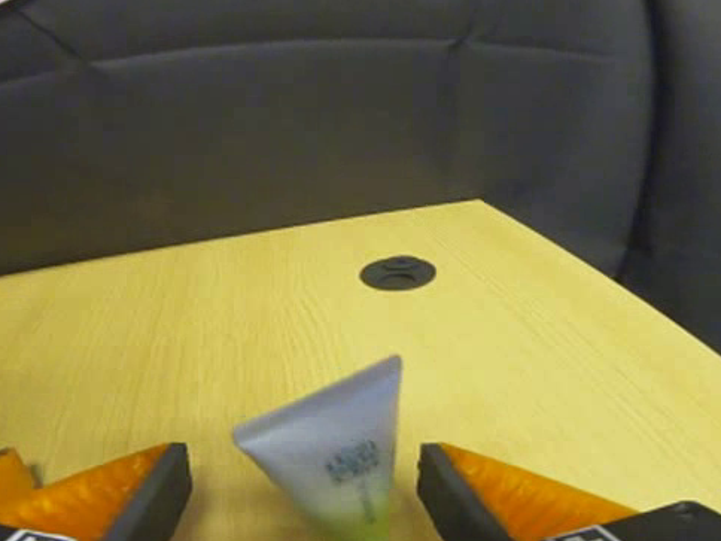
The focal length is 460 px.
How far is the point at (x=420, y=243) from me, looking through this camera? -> approximately 39.7 cm
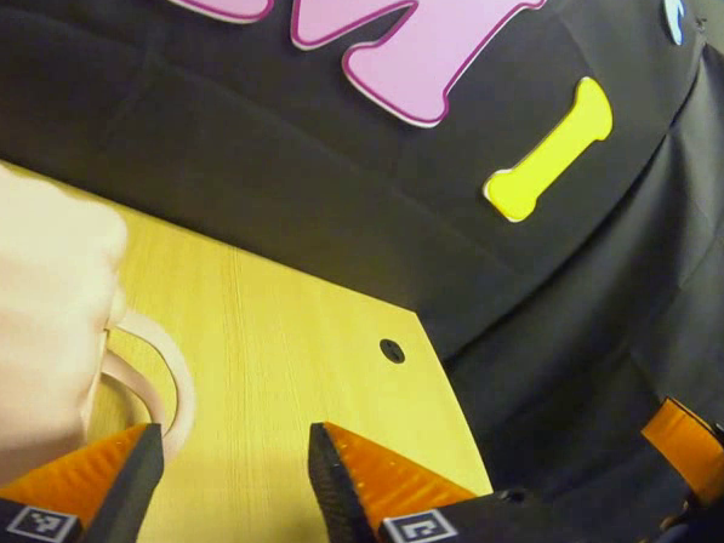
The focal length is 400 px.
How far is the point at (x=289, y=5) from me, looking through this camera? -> approximately 26.6 cm
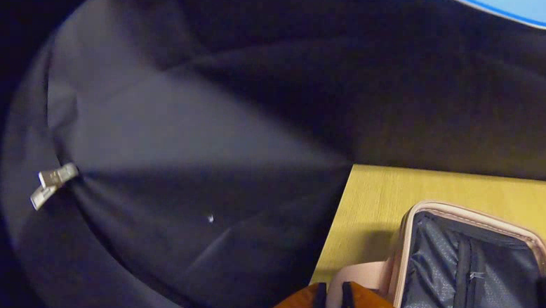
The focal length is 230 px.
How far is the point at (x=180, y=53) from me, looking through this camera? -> approximately 27.5 cm
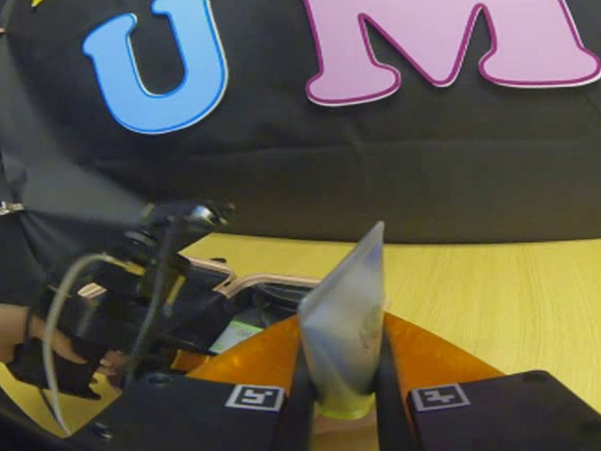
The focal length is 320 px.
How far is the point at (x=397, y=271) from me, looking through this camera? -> approximately 47.4 cm
